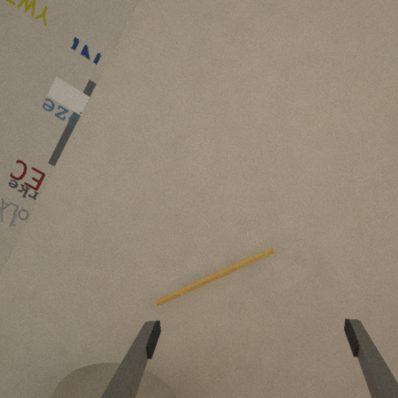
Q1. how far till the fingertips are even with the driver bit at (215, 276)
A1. 0.040 m

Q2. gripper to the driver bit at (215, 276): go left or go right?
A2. Left

